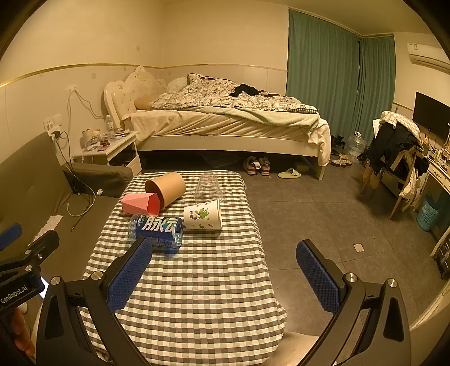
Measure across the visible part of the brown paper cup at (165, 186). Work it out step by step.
Physical span ≈ 7.6 cm
Edge pixels: (158, 176), (175, 199)
Span in the image = √((175 − 158)² + (199 − 176)²) = 29 px
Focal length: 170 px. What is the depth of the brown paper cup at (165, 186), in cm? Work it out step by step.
Distance = focal length × physical span / span in the image = 170 × 7.6 / 29 = 44.6 cm
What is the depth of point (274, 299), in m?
0.26
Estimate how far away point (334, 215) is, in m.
1.20
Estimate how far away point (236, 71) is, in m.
2.36
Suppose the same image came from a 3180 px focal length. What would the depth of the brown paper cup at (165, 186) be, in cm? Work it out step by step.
Distance = focal length × physical span / span in the image = 3180 × 7.6 / 29 = 833.4 cm
